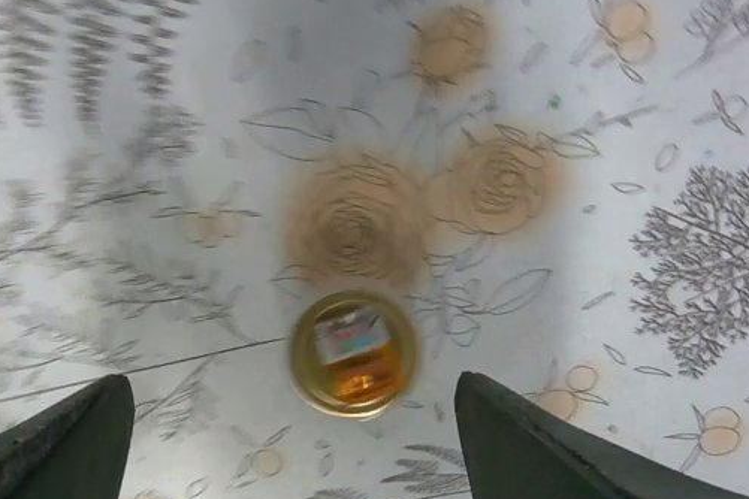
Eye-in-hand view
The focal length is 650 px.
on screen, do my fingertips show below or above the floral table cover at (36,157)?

Below.

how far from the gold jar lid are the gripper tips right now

roughly 4.5 cm

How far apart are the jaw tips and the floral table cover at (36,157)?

About 11.0 cm.

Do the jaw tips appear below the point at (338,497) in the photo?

No.

